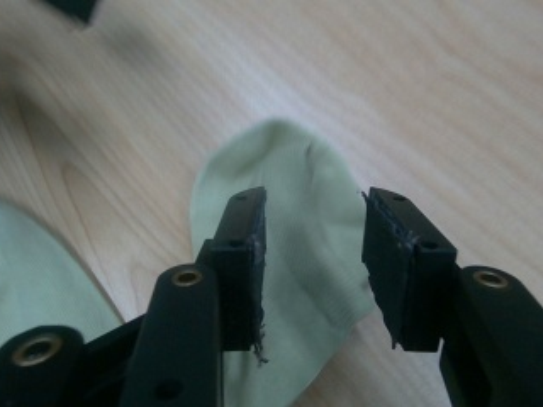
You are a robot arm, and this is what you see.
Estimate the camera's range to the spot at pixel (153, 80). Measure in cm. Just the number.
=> 18.5
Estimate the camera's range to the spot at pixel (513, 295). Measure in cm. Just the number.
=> 6.2
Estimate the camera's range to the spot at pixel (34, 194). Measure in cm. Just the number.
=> 15.8
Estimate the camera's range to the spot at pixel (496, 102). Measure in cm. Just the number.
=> 18.4
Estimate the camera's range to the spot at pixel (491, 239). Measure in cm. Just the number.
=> 15.3
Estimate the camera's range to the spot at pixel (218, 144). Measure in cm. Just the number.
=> 16.9
